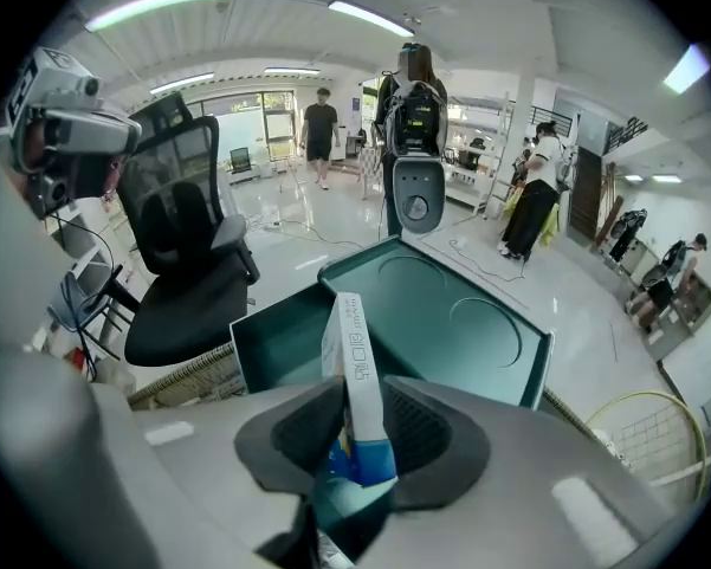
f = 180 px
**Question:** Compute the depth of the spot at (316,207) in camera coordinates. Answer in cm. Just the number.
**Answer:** 239.3

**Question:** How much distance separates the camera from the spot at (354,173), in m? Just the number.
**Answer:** 4.176

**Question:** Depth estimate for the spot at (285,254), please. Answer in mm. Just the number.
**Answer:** 1586

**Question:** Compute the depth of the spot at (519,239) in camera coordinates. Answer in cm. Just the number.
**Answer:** 139.7

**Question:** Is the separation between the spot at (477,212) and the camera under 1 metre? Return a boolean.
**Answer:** False

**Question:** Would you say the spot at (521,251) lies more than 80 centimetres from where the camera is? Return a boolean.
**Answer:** True

